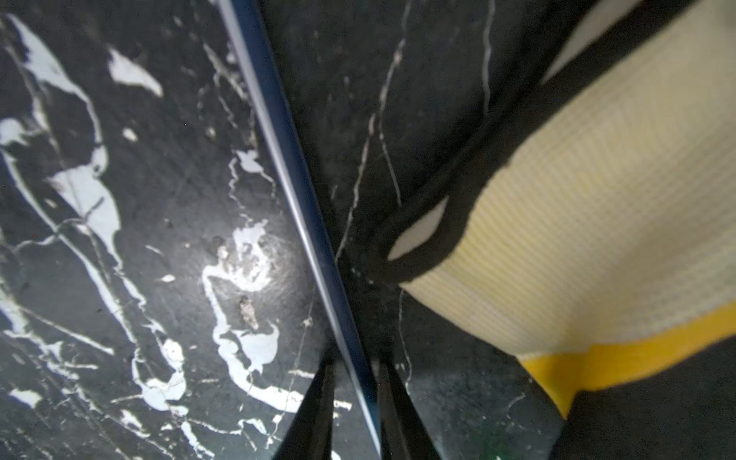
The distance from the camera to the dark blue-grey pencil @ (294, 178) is 6.2 cm.
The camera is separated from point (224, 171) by 6.3 cm.
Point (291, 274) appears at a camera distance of 7.6 cm.
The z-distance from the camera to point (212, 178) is 6.4 cm.
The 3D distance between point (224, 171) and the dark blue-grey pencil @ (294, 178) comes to 1.7 cm.
